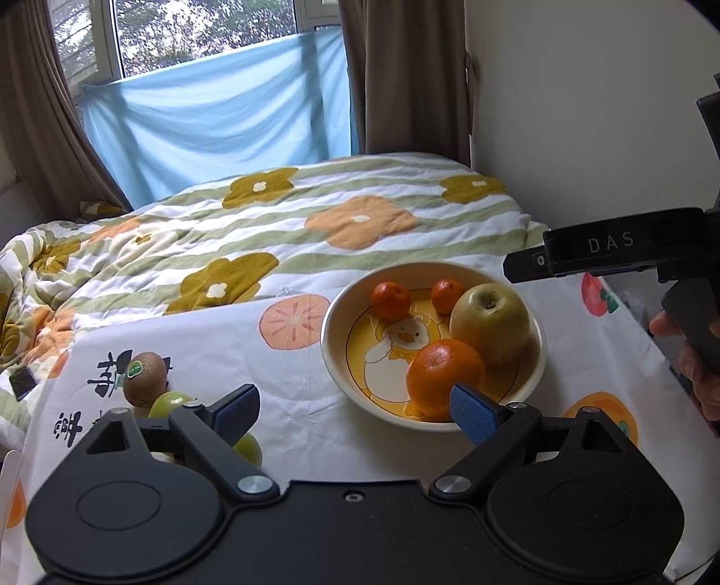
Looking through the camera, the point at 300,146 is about 1.429 m away.
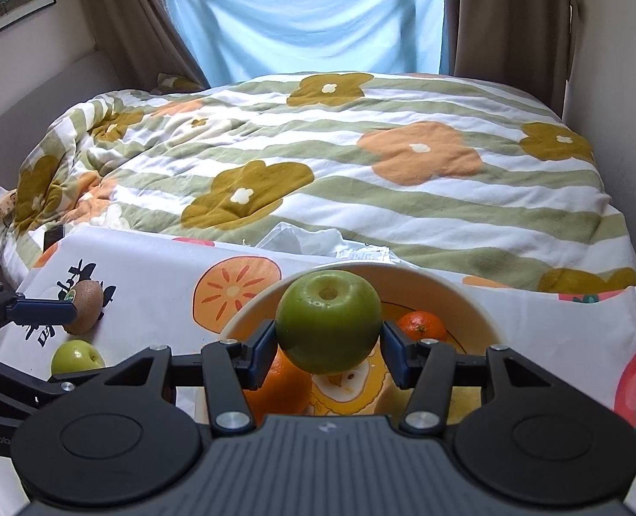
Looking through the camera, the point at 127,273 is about 0.312 m away.
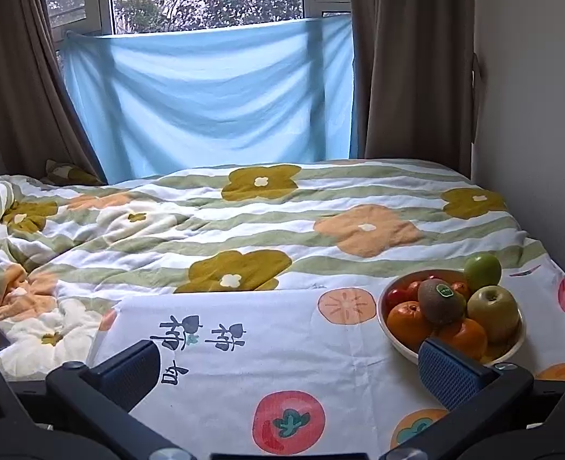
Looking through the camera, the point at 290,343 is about 0.493 m away.
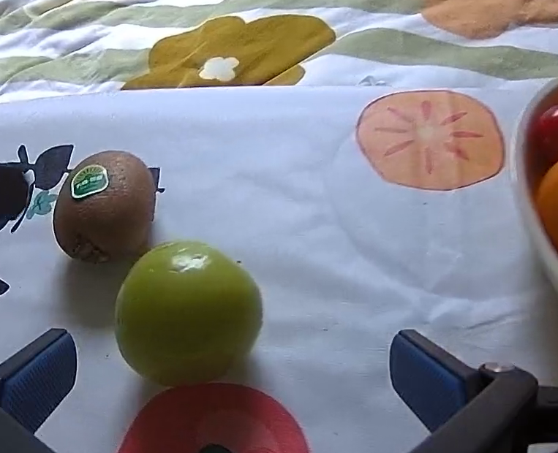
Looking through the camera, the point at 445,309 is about 0.217 m away.
